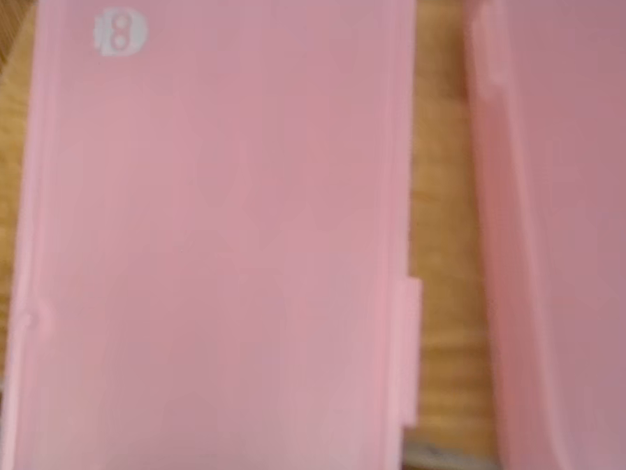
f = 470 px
Q1. Need the farther of the surface at 475,75 and the surface at 510,444 from the camera. Answer in a sentence.
A1. Looking at the surface at 475,75 and the surface at 510,444, the one further back is the surface at 475,75.

Q2. Report the depth value at the surface at 79,291. Answer in a sentence.
A2. In this image, the depth of the surface at 79,291 is roughly 3.1 in.

Q3. Guess how far the surface at 532,27 is from the lens. Answer in a sentence.
A3. Seen from the camera, the surface at 532,27 lies at a depth of 5.7 in.

Q4. Say the depth of the surface at 220,270. Tell me briefly.
A4. The depth of the surface at 220,270 is 3.4 in.

Q5. what depth is the surface at 202,279 at
Answer in a sentence.
A5. Seen from the camera, the surface at 202,279 lies at a depth of 3.3 in.

